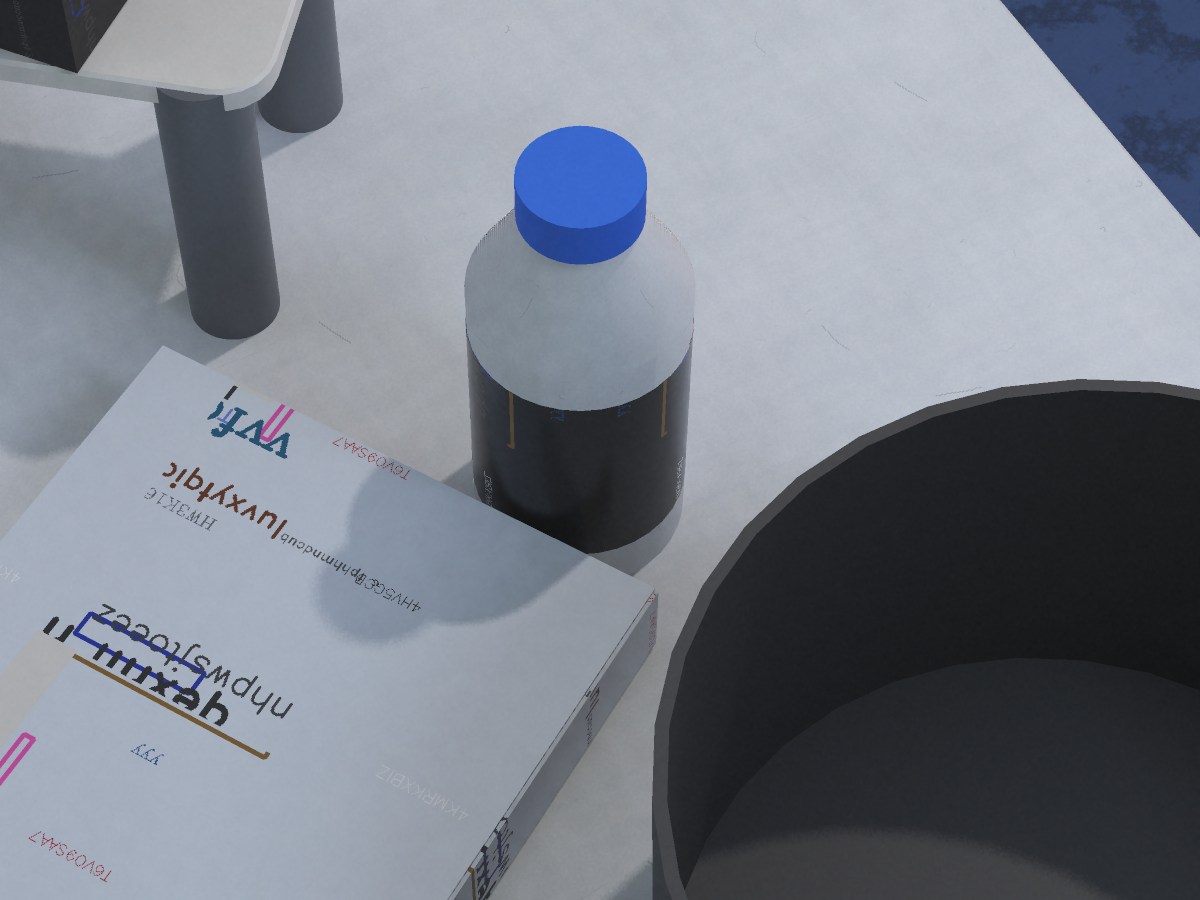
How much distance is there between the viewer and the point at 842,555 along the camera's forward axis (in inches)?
25.81

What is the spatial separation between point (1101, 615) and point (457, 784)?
163 millimetres

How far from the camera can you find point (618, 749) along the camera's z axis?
71.5cm

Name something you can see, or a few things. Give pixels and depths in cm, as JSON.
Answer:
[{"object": "bottle", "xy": [582, 352], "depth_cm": 66.4}]

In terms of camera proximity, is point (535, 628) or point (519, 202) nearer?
point (519, 202)

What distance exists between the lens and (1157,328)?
0.790m

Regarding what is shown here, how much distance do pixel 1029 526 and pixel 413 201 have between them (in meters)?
0.224

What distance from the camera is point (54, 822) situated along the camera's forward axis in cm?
67.2

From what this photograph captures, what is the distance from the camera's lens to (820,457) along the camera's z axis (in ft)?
2.510

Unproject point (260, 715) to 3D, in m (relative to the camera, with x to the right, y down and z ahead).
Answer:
(-0.081, 0.063, 0.688)

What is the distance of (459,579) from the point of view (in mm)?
710

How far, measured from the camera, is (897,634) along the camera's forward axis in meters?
0.701

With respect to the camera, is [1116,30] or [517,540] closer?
[517,540]

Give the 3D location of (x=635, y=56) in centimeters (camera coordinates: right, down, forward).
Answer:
(1.0, -11.5, 84.5)

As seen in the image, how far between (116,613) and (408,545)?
7.3 cm

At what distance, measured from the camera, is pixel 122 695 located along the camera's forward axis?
69.1 cm

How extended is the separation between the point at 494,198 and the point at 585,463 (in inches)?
5.59
